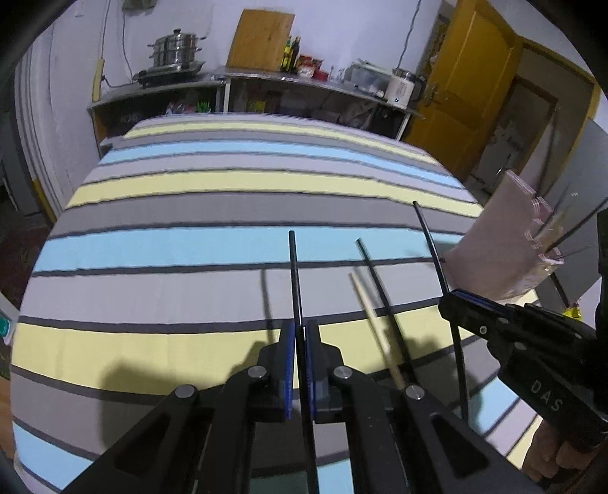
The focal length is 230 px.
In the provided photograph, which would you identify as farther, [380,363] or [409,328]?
[409,328]

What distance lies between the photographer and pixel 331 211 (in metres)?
0.258

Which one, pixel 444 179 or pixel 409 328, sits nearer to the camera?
pixel 409 328

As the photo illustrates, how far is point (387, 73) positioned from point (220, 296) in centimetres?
151.6

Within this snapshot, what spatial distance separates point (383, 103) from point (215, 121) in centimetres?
102.9

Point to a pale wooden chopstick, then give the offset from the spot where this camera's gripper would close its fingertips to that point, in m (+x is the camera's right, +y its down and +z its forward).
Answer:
(374, 327), offset (0.060, 0.016, 0.049)

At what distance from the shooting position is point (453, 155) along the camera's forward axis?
1.431 metres

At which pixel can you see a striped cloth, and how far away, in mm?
[190,213], 213 mm

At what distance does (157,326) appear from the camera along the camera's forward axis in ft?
0.463

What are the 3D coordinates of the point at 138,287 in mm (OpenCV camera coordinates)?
(-130, 18, 154)

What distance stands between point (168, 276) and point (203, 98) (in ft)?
3.699

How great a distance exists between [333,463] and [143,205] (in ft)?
0.953

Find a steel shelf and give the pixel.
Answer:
[266,82]

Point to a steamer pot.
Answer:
[177, 49]

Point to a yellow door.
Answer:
[467, 76]

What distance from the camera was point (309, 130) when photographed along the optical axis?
0.415 meters

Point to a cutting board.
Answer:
(262, 40)

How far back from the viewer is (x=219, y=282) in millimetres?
175

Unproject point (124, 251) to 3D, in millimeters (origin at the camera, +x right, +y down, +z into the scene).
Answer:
(-161, -13, 169)

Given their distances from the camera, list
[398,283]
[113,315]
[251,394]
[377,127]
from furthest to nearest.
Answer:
[377,127] > [398,283] > [113,315] > [251,394]

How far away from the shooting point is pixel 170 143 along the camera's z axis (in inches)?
11.69

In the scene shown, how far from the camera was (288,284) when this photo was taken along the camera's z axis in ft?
0.617

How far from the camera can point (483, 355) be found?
178 millimetres
